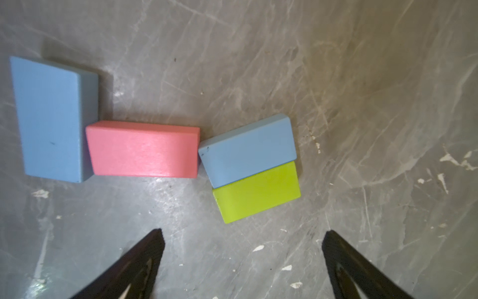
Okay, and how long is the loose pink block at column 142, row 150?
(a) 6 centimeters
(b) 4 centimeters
a

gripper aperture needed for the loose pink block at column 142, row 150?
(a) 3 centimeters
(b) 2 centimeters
a

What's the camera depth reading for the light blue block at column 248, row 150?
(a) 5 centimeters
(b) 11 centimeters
b

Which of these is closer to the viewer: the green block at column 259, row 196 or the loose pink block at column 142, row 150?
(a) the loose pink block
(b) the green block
a

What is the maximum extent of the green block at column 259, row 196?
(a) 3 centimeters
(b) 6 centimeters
b

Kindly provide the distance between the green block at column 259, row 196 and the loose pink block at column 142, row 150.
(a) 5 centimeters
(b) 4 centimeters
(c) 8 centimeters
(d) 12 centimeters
c

